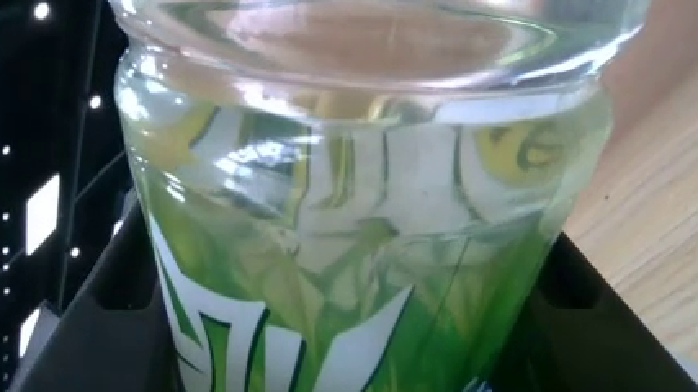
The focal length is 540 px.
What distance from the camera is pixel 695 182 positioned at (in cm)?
25.9

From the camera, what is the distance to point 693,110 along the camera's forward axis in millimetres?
286

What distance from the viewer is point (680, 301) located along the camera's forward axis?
23.2 centimetres

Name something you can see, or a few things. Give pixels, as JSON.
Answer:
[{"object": "green-label bottle", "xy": [366, 204]}]

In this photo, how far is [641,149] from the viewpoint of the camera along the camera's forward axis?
312 mm
